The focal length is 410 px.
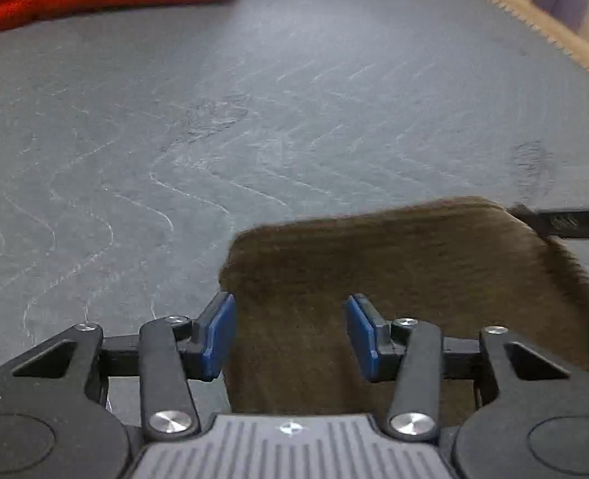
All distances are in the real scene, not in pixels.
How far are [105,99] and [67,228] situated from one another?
0.261m

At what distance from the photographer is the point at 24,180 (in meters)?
0.434

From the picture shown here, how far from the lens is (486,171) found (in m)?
0.547

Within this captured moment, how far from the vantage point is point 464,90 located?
0.700 metres

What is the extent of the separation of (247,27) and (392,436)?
33.29 inches

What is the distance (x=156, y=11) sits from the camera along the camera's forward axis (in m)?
0.788

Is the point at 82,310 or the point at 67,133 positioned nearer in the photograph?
the point at 82,310

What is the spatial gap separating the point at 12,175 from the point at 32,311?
217mm

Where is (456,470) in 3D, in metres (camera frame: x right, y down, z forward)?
(0.025, 0.037, 0.054)

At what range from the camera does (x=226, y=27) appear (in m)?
0.754

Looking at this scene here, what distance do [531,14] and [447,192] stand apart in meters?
1.176

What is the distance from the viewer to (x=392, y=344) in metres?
0.105

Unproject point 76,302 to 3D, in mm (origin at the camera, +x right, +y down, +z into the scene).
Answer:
(-202, 62, 343)

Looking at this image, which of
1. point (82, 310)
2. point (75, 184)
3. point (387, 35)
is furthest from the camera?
point (387, 35)

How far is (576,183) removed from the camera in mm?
560

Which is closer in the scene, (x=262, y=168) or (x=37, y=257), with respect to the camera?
(x=37, y=257)

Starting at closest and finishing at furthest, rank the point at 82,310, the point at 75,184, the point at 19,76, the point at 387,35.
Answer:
the point at 82,310, the point at 75,184, the point at 19,76, the point at 387,35

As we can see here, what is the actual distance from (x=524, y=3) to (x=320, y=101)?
120.1 cm

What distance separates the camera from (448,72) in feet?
2.432

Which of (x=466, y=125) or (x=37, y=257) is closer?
(x=37, y=257)

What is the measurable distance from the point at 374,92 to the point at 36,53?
0.659 metres

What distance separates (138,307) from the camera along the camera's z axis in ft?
1.152

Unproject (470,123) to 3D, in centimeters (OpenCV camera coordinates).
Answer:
(29.5, -18.9, 62.5)
